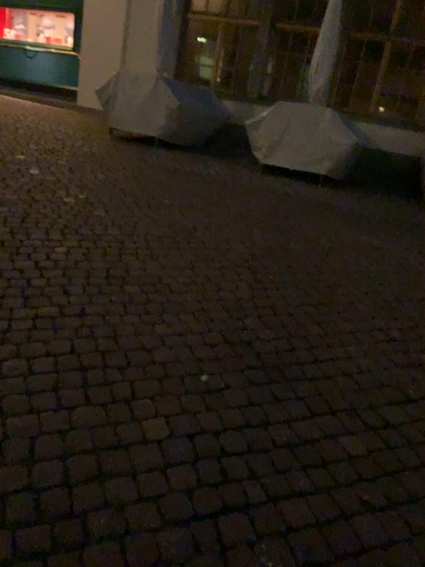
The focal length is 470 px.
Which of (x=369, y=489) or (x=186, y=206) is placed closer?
(x=369, y=489)

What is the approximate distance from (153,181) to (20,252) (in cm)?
206

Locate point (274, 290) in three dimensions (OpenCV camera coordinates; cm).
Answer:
(39, 8, 296)

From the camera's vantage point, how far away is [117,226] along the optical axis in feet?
11.7

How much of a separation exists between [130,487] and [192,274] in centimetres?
166

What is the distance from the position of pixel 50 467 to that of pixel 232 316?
131 centimetres

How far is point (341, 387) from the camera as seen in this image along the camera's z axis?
2.17 m

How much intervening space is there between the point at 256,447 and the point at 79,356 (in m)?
0.85

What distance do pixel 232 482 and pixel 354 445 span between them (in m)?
0.54

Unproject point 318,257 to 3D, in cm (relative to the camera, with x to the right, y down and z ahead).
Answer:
(83, -16, 368)

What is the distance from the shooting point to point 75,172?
447 centimetres

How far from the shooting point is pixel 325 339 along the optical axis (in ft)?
8.32

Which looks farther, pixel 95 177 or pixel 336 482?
pixel 95 177

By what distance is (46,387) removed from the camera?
1.84m

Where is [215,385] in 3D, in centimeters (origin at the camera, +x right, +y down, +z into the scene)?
(1, 46, 204)

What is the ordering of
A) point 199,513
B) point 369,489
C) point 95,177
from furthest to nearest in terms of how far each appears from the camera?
point 95,177 → point 369,489 → point 199,513

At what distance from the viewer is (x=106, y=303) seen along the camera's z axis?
2.50 m

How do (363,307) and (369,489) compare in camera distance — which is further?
(363,307)

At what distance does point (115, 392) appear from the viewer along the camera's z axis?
6.22 feet

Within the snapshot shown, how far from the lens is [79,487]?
57.3 inches

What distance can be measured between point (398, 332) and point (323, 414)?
100cm

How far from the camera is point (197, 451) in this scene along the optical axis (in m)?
1.68

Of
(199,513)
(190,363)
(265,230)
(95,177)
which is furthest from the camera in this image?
(95,177)
